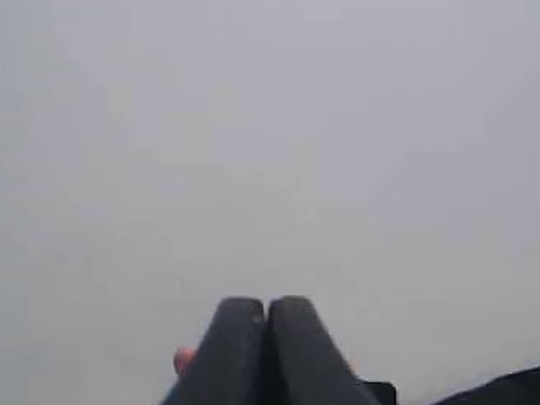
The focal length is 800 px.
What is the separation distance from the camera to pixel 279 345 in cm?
10.2

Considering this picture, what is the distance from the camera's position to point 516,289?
689 millimetres

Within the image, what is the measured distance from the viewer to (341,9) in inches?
25.26

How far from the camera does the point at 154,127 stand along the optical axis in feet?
2.25

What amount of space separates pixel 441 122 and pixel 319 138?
0.327ft

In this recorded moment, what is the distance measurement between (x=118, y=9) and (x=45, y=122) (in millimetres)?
120

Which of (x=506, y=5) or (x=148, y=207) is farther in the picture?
(x=148, y=207)

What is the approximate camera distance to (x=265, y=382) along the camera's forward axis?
4.05 inches

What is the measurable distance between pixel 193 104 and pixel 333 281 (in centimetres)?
19.4

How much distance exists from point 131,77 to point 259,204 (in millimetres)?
153

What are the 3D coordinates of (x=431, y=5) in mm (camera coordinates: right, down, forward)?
(128, -156, 633)

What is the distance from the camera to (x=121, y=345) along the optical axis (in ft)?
2.44

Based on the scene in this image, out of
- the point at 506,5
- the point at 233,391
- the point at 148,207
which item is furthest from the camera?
the point at 148,207

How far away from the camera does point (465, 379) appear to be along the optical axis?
715mm

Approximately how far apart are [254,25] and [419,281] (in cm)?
25.7

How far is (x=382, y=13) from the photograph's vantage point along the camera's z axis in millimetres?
639

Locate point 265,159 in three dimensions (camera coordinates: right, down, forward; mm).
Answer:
(-3, -36, 683)

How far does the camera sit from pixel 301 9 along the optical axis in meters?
0.65

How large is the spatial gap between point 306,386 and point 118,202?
63.2cm

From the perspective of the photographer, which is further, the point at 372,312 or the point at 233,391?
the point at 372,312

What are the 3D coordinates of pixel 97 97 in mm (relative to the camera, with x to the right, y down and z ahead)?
(-148, -90, 685)

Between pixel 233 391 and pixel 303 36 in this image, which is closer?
pixel 233 391

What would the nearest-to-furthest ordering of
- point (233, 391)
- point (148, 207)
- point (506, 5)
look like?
point (233, 391), point (506, 5), point (148, 207)
